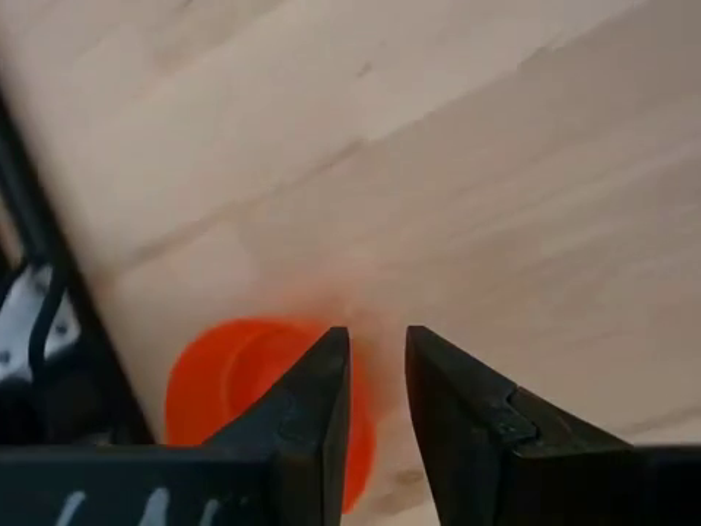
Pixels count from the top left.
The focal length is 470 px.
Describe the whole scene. The camera looks down on a pale wooden surface with darker streaks in the grain. A black gripper reaches in from the bottom, with one finger partly covering a round, bright orange container. At the left edge there is a black object with a silvery plate and what looks like a dark cable.
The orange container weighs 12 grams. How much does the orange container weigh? The orange container weighs 12 grams.
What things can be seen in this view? A round orange container, black gripper fingers, a pale wooden surface, and a black object with a silvery plate at the left edge.
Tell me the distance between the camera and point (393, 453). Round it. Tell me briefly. The z-distance from the camera to point (393, 453) is 0.26 meters.
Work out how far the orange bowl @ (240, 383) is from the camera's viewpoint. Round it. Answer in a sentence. As far as I can tell, the orange bowl @ (240, 383) is 0.27 meters from the camera.
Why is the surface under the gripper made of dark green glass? It isn't; it looks like pale wood.
